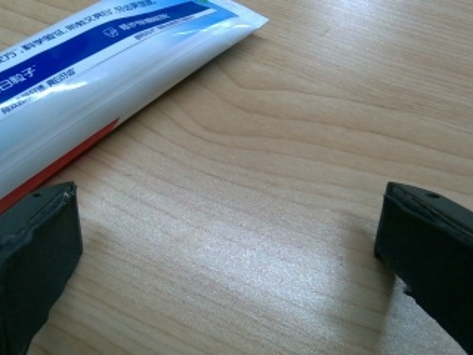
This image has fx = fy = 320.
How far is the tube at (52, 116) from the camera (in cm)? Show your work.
Real size ≈ 3.9 cm
Edges: (4, 50), (80, 154)
Apparent size = sqrt((80 - 4)^2 + (154 - 50)^2) = 129 px
Distance = focal length * real size / apparent size = 320 * 3.9 / 129 = 9.7 cm
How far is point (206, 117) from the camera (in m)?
0.123
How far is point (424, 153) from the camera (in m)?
0.115
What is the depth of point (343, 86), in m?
0.129
